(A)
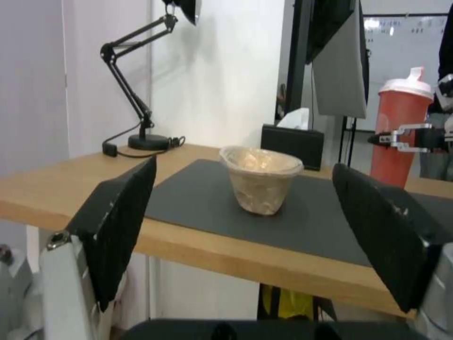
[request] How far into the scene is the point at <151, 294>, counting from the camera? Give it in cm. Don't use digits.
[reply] one hundred eleven centimetres
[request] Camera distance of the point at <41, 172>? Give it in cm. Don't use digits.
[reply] fifty centimetres
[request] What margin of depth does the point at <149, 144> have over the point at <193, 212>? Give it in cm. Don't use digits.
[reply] thirty-nine centimetres
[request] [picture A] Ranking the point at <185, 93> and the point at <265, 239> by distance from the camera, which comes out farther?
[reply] the point at <185, 93>
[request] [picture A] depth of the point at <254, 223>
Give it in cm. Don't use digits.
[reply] thirty-eight centimetres
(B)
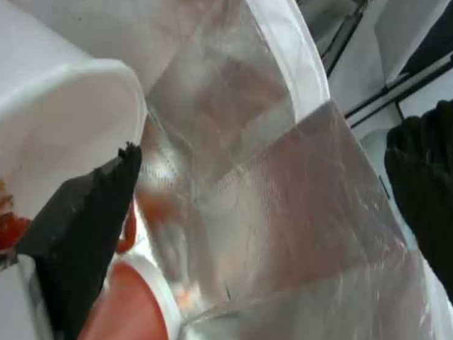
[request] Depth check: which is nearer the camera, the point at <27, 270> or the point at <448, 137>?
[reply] the point at <27, 270>
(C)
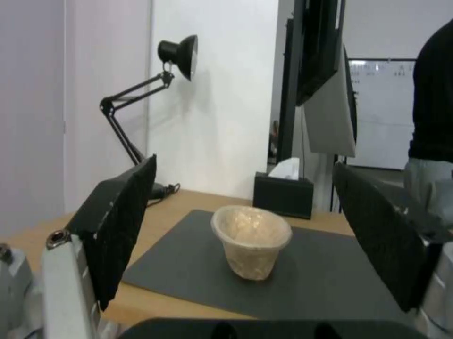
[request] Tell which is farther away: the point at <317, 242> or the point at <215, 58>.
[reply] the point at <215, 58>
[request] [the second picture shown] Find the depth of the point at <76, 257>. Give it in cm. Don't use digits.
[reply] nine centimetres
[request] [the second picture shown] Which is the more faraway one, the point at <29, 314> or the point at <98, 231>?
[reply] the point at <98, 231>
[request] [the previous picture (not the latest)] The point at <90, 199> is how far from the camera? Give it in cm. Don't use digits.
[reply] nine centimetres
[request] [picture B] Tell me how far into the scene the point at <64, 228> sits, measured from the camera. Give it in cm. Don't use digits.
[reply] eight centimetres
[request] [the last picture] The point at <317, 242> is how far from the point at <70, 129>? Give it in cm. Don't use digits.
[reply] one hundred eleven centimetres
